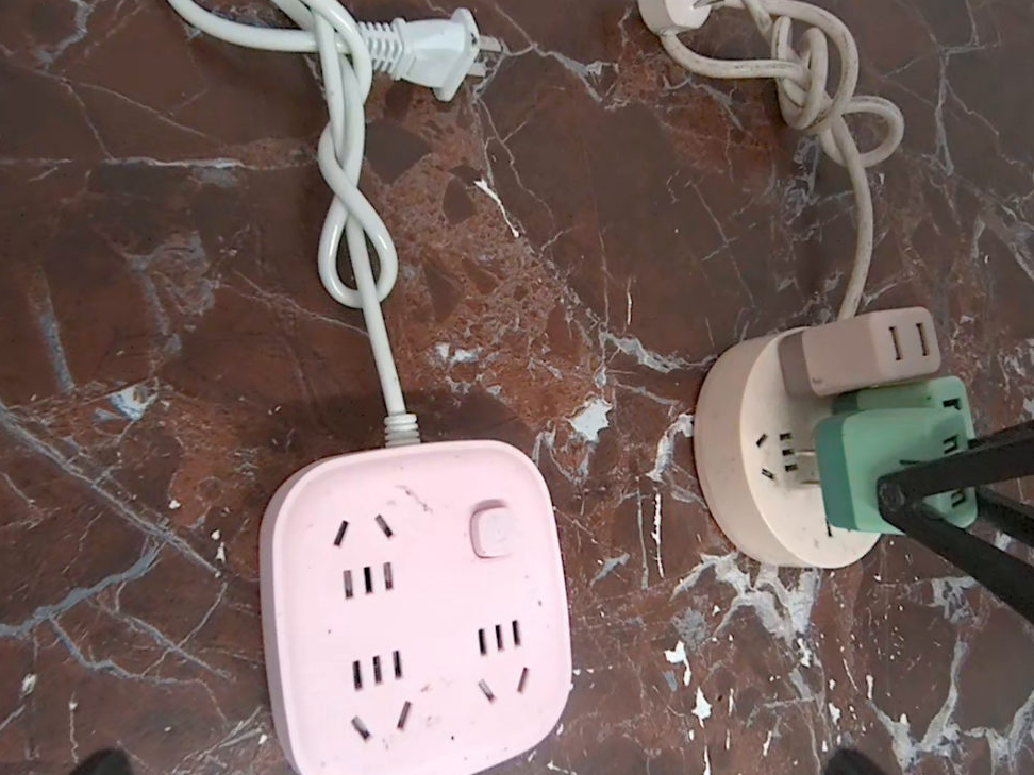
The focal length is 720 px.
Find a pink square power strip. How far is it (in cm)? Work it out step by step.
Position in the image: (413, 569)
Edge pixels: (266, 642), (566, 602)
Apparent span = √((566 - 266)² + (642 - 602)²) = 303 px
True span ≈ 10.0 cm
Distance = focal length × true span / apparent span = 720 × 10.0 / 303 = 23.8 cm
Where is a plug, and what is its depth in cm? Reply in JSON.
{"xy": [427, 51], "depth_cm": 26.1}
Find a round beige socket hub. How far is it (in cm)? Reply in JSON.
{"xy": [753, 419], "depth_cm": 30.3}
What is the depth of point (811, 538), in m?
0.31
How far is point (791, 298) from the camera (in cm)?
36.8
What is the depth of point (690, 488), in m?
0.32
